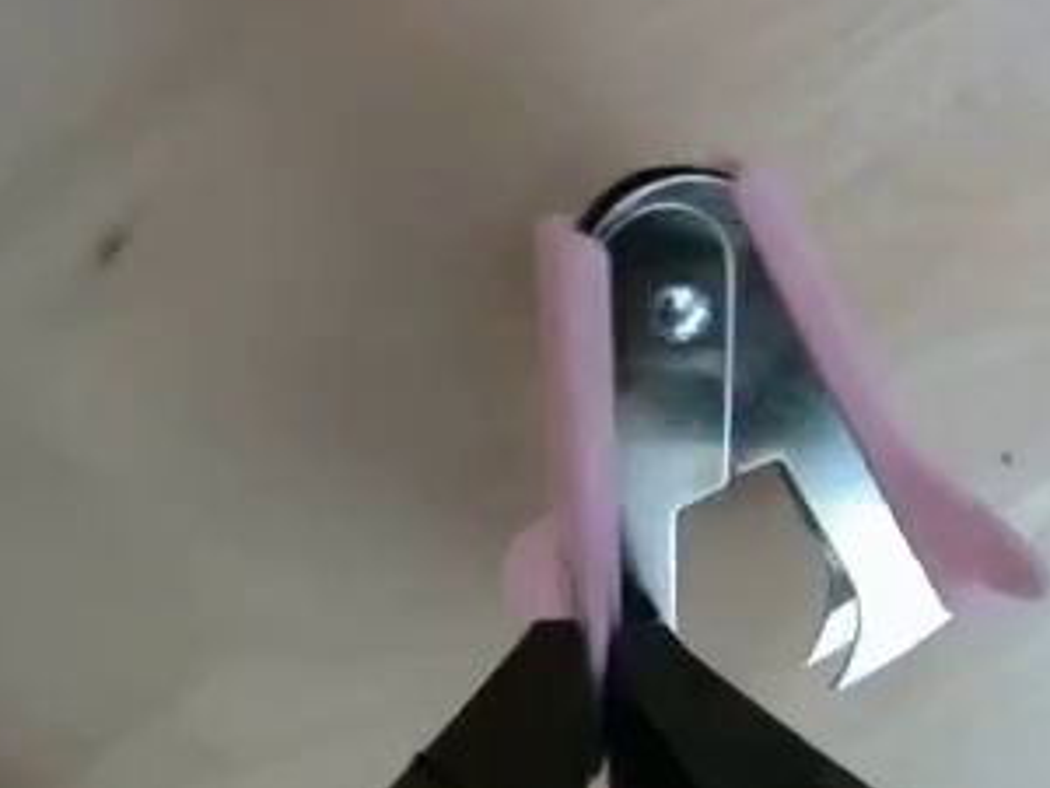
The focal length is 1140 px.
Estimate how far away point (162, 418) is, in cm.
11.0
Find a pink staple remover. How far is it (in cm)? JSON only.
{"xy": [705, 369], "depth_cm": 11.7}
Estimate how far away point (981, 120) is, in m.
0.11
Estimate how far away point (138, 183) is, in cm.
10.0
